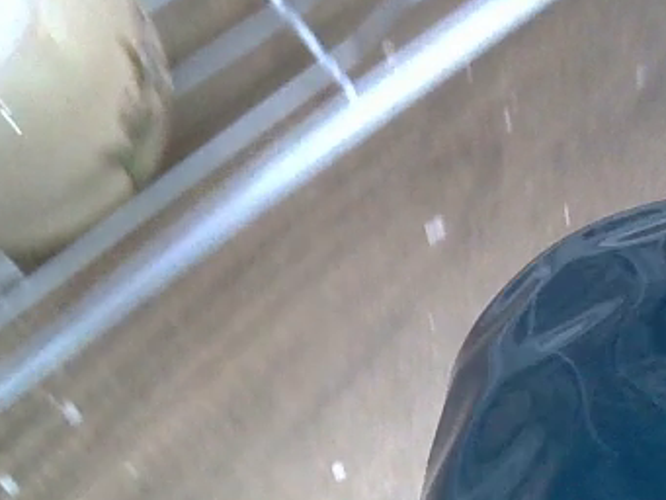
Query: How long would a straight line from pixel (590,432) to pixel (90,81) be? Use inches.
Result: Close to 8.1 in.
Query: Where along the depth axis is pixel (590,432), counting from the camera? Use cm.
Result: I'd say 7.6 cm.
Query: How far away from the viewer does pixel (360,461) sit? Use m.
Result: Roughly 0.299 m.
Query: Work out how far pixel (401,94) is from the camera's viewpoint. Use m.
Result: Somewhere near 0.331 m.
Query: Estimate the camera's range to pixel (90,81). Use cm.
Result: I'd say 24.2 cm.
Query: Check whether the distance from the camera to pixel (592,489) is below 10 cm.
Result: yes
